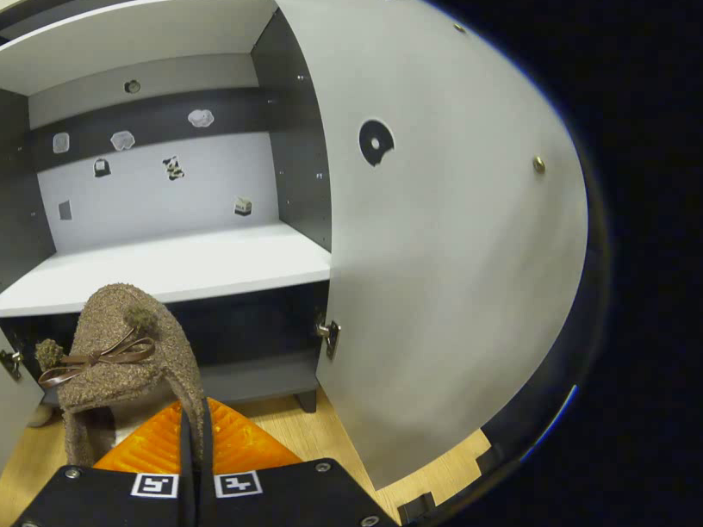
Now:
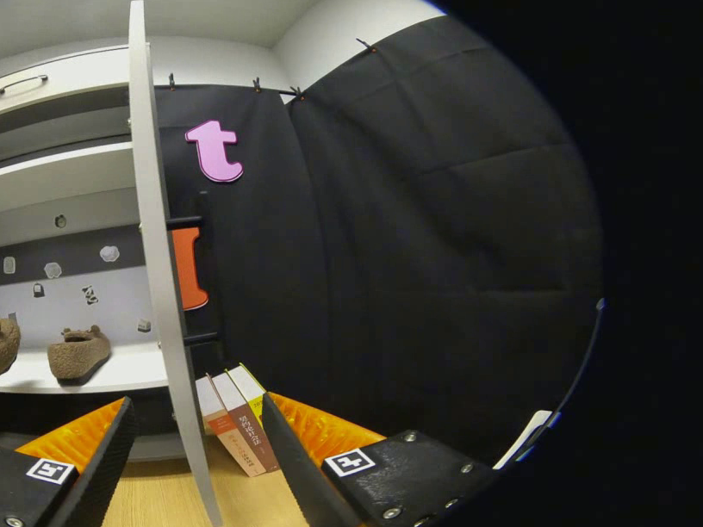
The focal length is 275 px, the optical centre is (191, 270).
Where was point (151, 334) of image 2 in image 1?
[251, 218]
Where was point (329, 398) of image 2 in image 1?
hidden
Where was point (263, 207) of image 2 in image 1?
hidden
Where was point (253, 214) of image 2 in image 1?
hidden
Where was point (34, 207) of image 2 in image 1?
[93, 73]
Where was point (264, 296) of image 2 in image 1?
hidden
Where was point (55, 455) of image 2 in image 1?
on the gripper
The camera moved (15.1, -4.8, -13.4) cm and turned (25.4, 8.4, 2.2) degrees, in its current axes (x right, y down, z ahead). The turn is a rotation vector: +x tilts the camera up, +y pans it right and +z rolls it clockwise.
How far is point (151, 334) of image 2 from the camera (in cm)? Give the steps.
Same point in image 1: (251, 218)
Lens distortion: too large to triangulate
Depth by eye ≈ 73.1 cm
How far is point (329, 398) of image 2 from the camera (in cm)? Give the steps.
Same point in image 1: hidden, so can't triangulate
Depth by eye ≈ 102.2 cm
